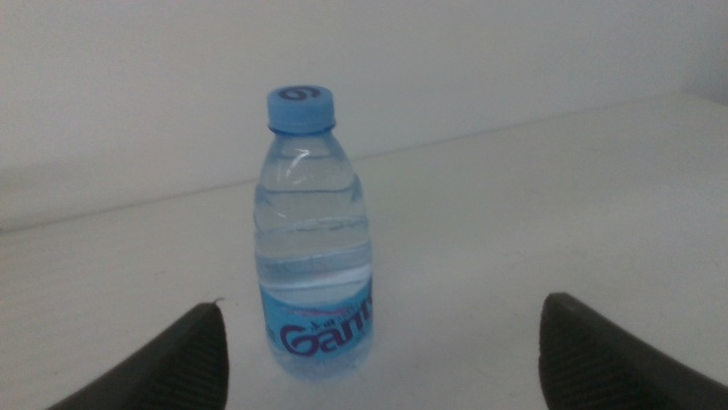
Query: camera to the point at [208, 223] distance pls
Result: The depth is 0.454 meters.
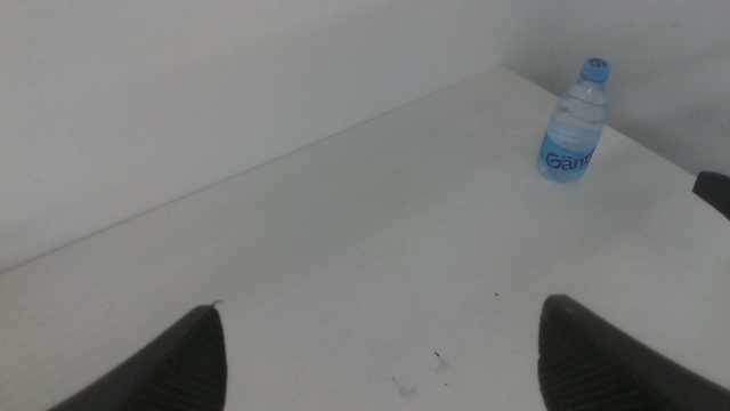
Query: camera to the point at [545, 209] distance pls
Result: The depth is 0.650 meters.
